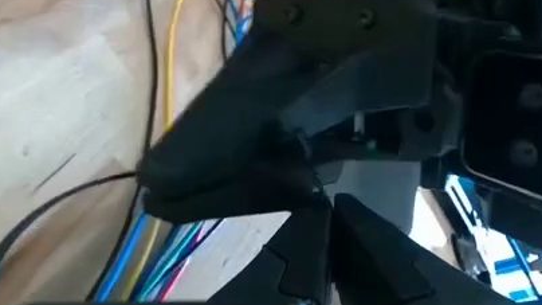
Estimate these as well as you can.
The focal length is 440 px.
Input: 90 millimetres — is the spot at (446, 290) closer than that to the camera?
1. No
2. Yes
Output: 2
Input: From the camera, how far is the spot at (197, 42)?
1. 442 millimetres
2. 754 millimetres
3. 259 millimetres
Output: 3
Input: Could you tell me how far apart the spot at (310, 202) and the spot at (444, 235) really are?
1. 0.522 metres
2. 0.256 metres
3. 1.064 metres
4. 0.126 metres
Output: 1
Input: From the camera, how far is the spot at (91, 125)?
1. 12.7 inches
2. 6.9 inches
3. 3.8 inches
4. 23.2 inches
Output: 2
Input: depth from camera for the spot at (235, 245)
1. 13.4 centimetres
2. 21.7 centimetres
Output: 2
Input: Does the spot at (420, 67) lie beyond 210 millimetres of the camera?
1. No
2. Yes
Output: 1
